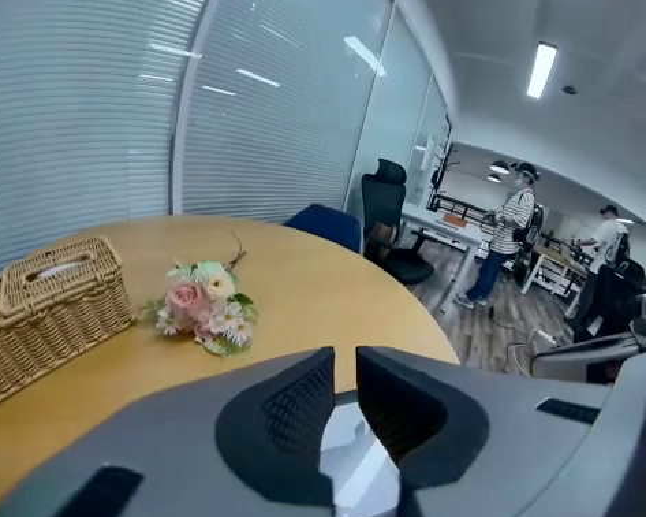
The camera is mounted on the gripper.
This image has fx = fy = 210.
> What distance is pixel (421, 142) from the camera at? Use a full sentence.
Along the camera's viewing axis, pixel (421, 142) is 207.2 cm out.
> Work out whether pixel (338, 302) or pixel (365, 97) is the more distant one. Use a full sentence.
Given pixel (338, 302) and pixel (365, 97), the farther one from the lens is pixel (365, 97).
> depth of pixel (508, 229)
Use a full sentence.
The z-distance from the camera to pixel (508, 229) is 157.5 cm.
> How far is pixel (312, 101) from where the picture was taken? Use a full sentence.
Pixel (312, 101) appears at a camera distance of 85.5 cm.
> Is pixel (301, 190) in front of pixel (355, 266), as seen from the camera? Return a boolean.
false
